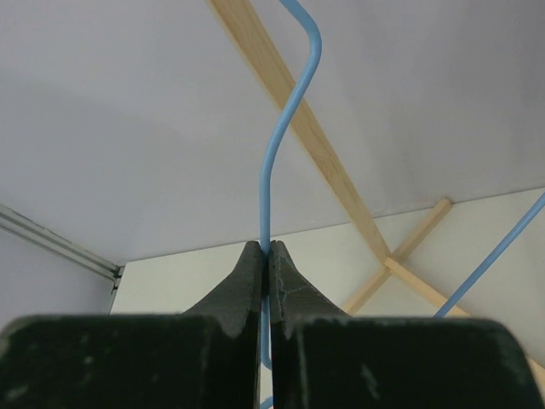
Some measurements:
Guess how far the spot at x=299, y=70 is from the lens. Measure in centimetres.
approximately 41.2 cm
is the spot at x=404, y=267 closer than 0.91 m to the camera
yes
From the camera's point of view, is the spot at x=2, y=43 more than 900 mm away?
no
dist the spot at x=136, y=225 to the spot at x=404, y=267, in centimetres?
approximately 51.4 cm
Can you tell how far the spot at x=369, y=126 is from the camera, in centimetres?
approximately 46.9 cm
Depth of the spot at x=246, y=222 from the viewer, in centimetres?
approximately 68.9 cm
